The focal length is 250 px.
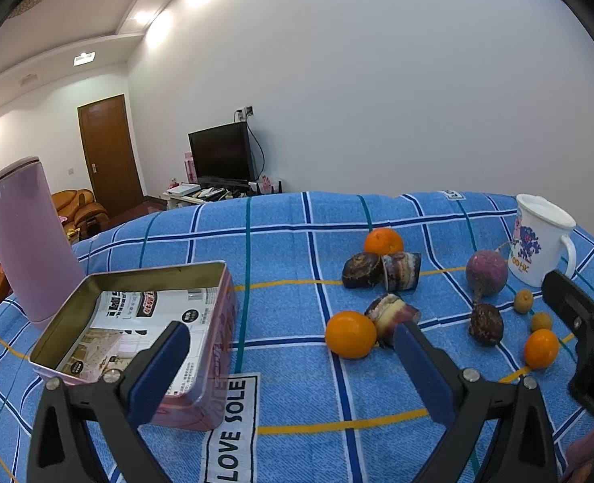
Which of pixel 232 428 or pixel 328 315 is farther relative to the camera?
pixel 328 315

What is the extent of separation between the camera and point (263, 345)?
0.194 meters

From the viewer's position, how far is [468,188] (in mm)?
959

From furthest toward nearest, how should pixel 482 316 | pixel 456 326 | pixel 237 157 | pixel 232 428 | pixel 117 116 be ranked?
pixel 117 116, pixel 237 157, pixel 456 326, pixel 482 316, pixel 232 428

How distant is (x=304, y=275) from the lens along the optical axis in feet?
0.903

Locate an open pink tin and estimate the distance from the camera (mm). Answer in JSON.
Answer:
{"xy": [145, 324], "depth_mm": 218}

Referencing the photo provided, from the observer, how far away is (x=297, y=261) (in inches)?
11.53

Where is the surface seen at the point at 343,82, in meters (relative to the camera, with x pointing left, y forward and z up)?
(-0.256, 1.126, 0.868)

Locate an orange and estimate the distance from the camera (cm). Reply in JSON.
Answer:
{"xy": [351, 334], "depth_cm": 16.6}

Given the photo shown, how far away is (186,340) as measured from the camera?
0.324 feet

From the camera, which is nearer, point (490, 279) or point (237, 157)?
point (490, 279)

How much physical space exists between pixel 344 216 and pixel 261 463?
28.1 cm

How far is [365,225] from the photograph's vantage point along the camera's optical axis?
0.307 meters

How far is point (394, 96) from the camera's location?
1.004 metres

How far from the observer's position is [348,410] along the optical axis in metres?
0.133

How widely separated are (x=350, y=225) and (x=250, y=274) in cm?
13.9

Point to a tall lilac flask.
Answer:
(29, 239)

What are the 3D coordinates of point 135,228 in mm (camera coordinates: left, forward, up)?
(252, 326, 23)

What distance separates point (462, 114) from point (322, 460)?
4.151ft

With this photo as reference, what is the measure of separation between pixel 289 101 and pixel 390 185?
815 mm
